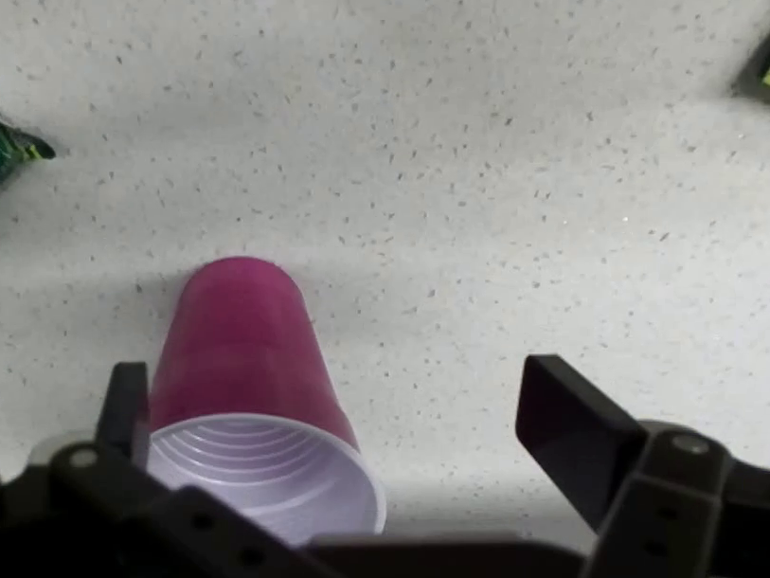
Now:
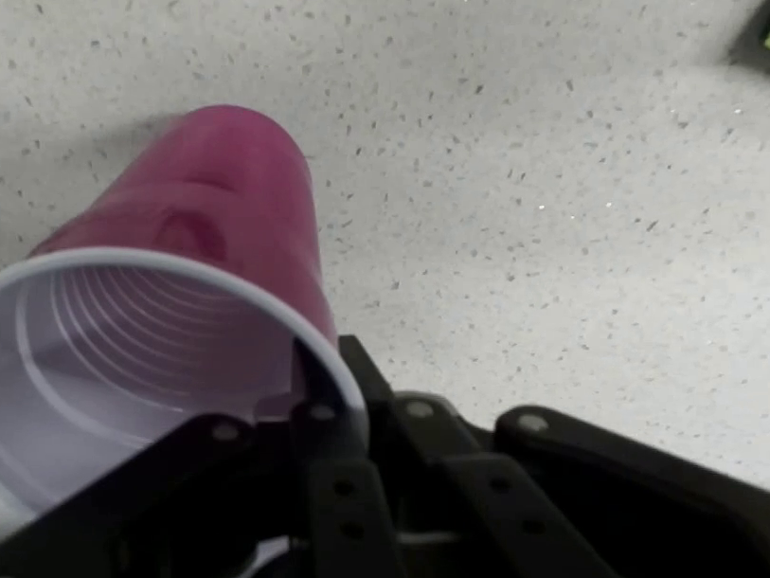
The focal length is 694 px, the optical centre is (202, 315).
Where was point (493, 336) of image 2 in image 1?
[520, 338]
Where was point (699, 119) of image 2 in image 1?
[705, 144]
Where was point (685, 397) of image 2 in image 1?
[694, 390]
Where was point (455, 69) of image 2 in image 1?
[488, 104]
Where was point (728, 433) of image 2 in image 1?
[734, 421]
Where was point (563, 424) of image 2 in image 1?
on the gripper
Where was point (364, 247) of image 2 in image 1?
[403, 261]
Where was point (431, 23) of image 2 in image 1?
[467, 65]
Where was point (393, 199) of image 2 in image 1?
[430, 218]
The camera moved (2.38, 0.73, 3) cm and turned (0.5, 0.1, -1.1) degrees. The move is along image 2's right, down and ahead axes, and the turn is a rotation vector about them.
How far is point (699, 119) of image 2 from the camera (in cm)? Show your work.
In image 1: (705, 144)
Lens distortion: small
With the camera's turn undone = (705, 144) rotated by (-0.5, -0.1, 1.1) degrees = (705, 160)
Parallax in y = 160 − 119 = 41 px
Pixels from centre = 160 − 315 = -155 px
Depth = (focal length × move down − pixels from centre × move ahead) ÷ parallax = (694 × 0.73 − (-155) × 3) ÷ 41 = (506.62 − (-465)) ÷ 41 = 971.62 ÷ 41 = 23.7 cm
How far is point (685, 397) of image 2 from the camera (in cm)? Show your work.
In image 1: (694, 390)
Lens distortion: small
With the camera's turn undone = (694, 390) rotated by (-0.5, -0.1, 1.1) degrees = (691, 405)
Parallax in y = 405 − 397 = 8 px, too small to triangulate
Depth by eye ≈ 30.6 cm
